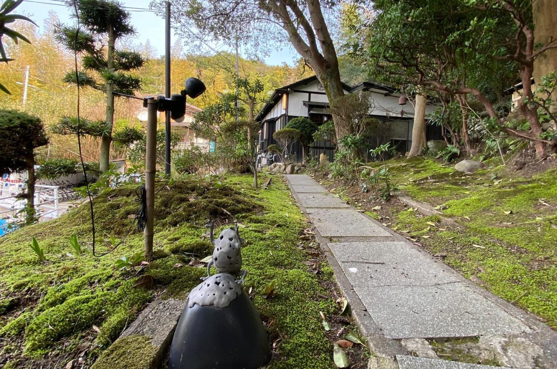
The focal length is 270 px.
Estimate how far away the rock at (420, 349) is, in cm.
109.3
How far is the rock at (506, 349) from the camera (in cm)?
106.2
